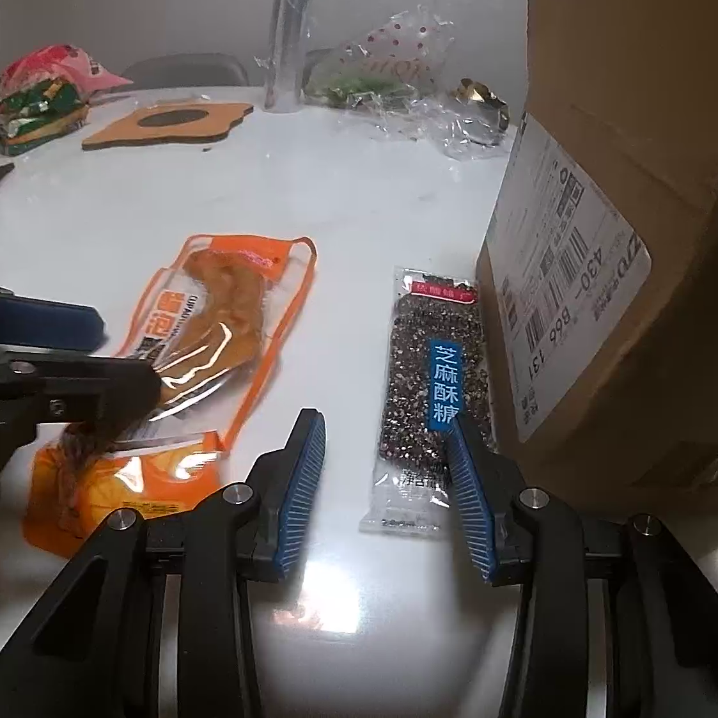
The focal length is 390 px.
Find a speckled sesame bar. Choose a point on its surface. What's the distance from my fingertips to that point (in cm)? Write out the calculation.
Where the fingertips would meet: pixel (381, 430), depth ≈ 12.9 cm
Speckled sesame bar: pixel (435, 380), depth ≈ 14.2 cm
Forward = object depth − fingertip depth = 14.2 − 12.9 = 1.3 cm
Right of the fingertips ≈ 2.0 cm
Down from the fingertips ≈ -1.5 cm
Distance = √(forward² + right² + down²) = √(1.3² + 2.0² + (-1.5)²) = 2.8 cm
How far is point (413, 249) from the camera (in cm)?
23.3
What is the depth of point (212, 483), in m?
0.099
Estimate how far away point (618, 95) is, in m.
0.070
